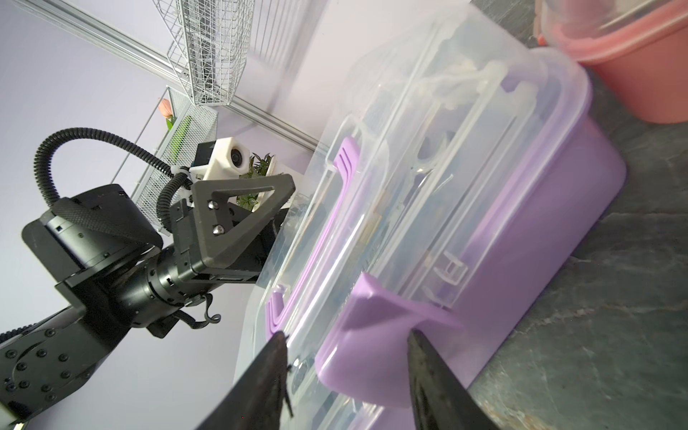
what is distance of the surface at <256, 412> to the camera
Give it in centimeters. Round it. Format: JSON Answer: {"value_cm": 6}
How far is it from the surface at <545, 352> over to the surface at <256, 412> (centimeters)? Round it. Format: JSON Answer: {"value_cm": 14}
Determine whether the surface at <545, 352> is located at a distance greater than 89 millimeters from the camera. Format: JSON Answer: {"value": true}
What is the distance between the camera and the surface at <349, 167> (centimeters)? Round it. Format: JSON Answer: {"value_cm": 14}
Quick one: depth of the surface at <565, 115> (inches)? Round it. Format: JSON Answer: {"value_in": 3}
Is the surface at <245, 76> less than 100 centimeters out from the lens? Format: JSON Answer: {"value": true}
